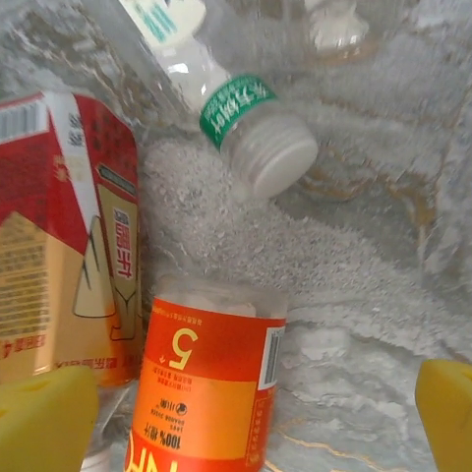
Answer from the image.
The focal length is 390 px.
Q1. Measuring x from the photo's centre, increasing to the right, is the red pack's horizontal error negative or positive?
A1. Negative

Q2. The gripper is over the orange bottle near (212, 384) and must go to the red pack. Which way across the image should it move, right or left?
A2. Left

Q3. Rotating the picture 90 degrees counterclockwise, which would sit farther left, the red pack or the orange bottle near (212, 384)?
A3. The red pack

